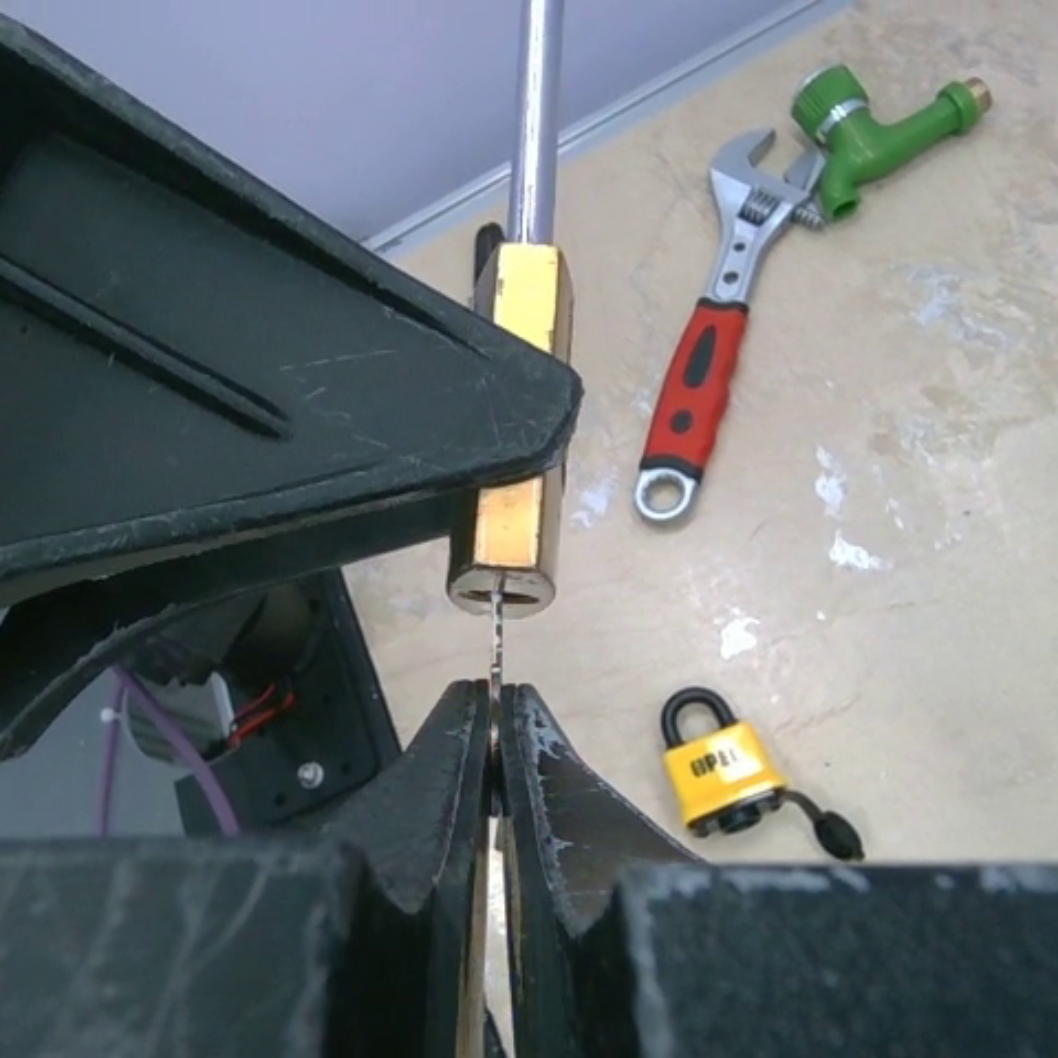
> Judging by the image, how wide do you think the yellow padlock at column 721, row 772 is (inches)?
around 1.7 inches
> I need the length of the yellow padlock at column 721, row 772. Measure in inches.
around 2.7 inches
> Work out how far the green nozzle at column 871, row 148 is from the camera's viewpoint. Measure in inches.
around 20.7 inches
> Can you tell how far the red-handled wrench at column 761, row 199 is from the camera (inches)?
around 21.6 inches
